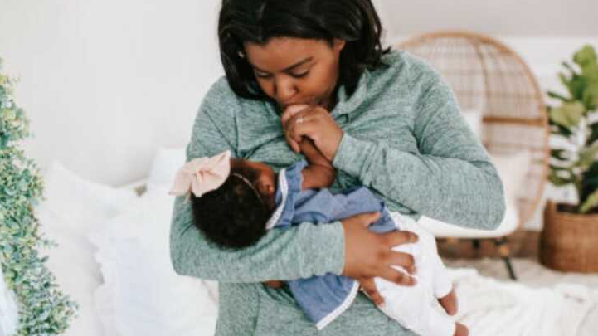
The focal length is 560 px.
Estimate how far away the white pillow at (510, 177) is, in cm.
329.5
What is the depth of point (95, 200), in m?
1.789
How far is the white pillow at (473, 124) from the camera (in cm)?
341.6
